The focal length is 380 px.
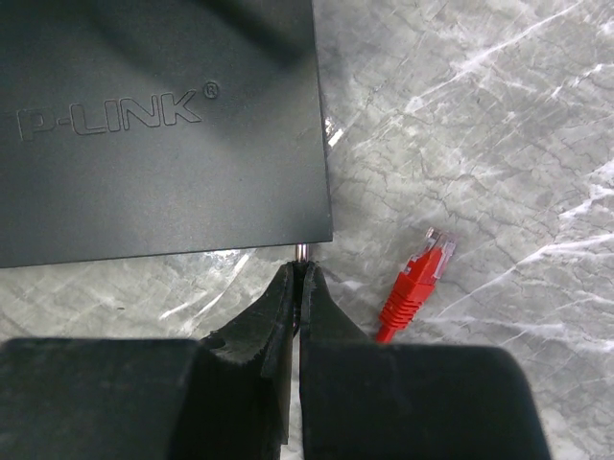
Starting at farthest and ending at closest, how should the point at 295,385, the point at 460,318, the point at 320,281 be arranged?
the point at 460,318 > the point at 320,281 > the point at 295,385

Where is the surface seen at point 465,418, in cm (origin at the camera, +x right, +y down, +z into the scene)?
(1.2, 1.5, 3.0)

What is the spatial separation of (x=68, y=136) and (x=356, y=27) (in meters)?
0.113

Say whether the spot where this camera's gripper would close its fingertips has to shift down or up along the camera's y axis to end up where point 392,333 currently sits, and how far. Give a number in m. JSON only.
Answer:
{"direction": "down", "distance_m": 0.023}

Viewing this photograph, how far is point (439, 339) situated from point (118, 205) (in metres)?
0.137

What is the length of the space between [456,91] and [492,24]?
0.089 ft

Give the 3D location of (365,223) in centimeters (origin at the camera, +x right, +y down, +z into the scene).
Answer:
(2.0, -0.2, 15.2)

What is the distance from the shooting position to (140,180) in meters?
0.136

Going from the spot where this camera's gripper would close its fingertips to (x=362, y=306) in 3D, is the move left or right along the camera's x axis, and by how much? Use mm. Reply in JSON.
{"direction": "right", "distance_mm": 25}

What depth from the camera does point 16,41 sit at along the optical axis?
0.129 metres

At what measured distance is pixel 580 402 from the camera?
6.13 inches

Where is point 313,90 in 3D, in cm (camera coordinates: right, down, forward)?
(0.0, -4.7, 12.9)

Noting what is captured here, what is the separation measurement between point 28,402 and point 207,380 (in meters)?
0.015

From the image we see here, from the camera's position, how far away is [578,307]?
0.494 ft

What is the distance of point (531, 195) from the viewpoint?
14.6 cm

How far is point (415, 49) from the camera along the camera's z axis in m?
0.142

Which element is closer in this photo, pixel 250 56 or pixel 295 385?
pixel 295 385

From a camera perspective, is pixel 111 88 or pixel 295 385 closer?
pixel 295 385

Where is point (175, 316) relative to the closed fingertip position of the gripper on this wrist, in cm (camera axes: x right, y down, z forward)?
(-5.5, 2.0, 1.3)

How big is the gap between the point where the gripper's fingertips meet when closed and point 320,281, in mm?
26

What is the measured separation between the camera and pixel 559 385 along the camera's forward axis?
0.155m

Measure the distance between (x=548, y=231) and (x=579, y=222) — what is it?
1.2 cm

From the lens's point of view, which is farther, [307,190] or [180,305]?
[180,305]

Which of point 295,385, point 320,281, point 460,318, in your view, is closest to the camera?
point 295,385

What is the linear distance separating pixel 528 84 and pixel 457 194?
0.048 meters

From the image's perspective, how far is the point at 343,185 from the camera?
150 mm

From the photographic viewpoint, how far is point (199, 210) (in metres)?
0.137
